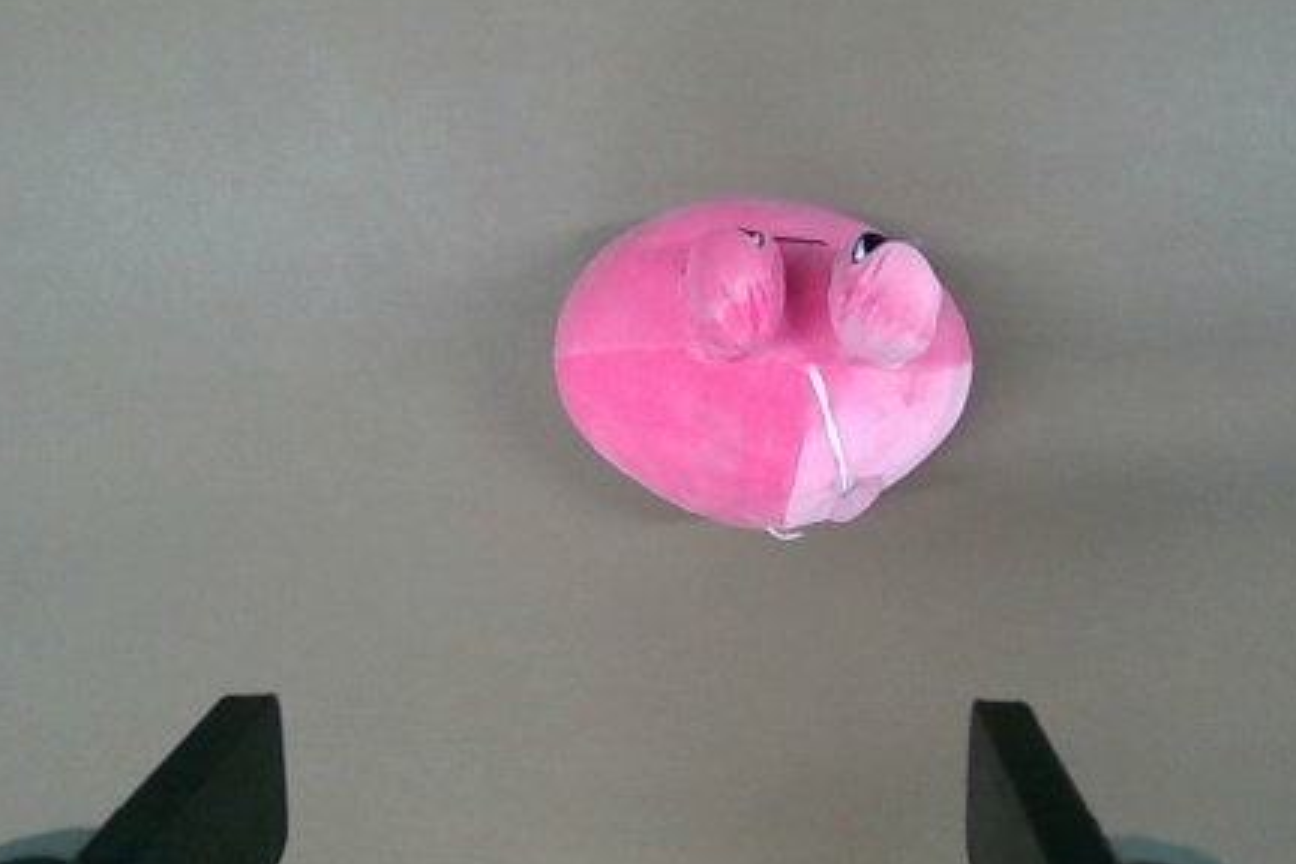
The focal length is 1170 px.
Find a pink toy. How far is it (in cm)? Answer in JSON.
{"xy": [760, 349], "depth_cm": 45.0}
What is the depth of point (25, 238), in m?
0.60
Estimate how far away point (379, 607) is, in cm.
61.4
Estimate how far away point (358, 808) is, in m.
0.62
